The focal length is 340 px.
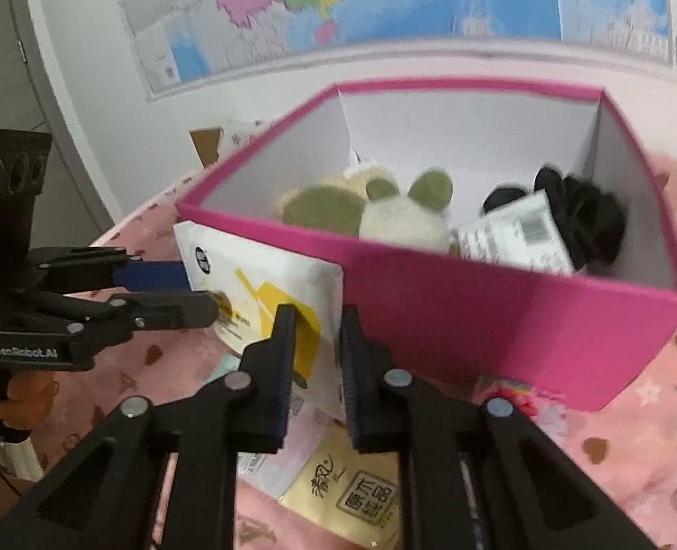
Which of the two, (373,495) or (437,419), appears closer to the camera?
(437,419)

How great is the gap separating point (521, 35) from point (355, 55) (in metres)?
0.20

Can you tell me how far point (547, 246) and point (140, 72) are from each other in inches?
32.11

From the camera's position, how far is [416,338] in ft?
0.56

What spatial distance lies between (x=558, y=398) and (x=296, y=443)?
14.7cm

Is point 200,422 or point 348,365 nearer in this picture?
point 200,422

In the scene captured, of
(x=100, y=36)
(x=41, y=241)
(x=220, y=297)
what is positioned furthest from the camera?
(x=41, y=241)

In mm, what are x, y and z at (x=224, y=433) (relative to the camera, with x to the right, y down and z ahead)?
(-23, 33, 61)

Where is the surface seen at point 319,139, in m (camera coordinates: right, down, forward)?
(-0.019, -0.142, 0.335)

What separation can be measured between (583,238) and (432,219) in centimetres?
11.2

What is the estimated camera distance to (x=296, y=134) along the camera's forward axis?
0.986 feet

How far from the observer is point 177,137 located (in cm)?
64.7

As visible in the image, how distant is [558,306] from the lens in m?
0.11

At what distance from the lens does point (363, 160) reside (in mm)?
396

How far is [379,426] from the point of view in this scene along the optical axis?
0.07 meters

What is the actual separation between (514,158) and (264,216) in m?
0.26

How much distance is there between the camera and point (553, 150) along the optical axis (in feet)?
0.87

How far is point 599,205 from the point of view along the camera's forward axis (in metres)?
0.17

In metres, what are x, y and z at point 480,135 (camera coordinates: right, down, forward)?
(0.147, -0.136, 0.297)

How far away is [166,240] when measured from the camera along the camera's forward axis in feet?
1.24

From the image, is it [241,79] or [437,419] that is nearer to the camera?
[437,419]

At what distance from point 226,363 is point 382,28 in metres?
0.37

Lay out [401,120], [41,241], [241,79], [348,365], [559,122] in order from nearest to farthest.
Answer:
[348,365] → [559,122] → [401,120] → [241,79] → [41,241]
